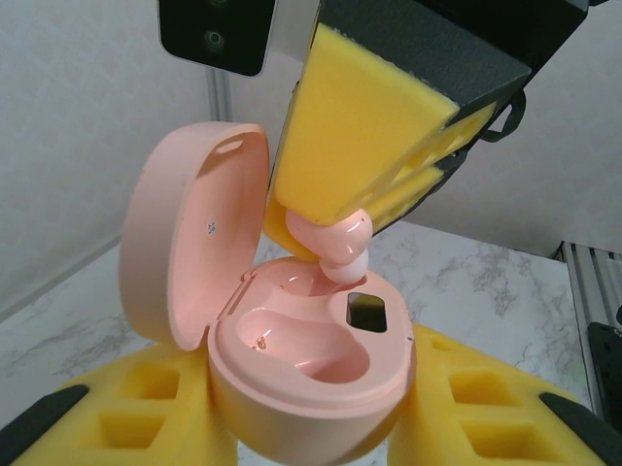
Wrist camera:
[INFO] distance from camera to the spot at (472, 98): 7.7 cm.
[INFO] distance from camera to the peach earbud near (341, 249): 8.4 cm.
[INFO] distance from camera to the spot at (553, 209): 66.7 cm.
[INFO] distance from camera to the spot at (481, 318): 52.8 cm.
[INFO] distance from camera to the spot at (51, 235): 56.6 cm.
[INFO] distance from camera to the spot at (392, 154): 7.6 cm.
